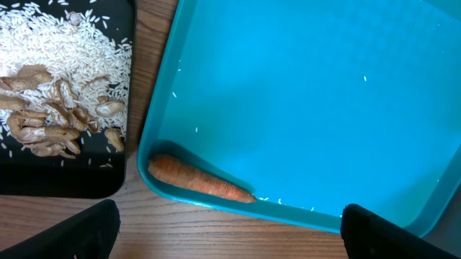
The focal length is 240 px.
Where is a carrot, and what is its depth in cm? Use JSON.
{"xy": [198, 179], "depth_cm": 23.9}
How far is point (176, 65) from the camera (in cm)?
22.4
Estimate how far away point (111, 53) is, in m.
0.211
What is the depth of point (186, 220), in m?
0.278
